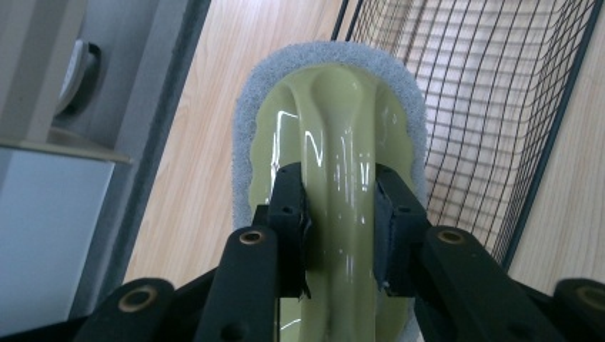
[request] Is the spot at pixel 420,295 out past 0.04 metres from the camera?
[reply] Yes
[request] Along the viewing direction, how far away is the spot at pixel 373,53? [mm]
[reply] Roughly 115 millimetres
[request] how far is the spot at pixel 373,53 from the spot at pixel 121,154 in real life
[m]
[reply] Roughly 1.424 metres
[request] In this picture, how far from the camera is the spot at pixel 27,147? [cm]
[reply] Roughly 100.3 centimetres
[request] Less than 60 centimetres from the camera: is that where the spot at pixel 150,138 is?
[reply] No
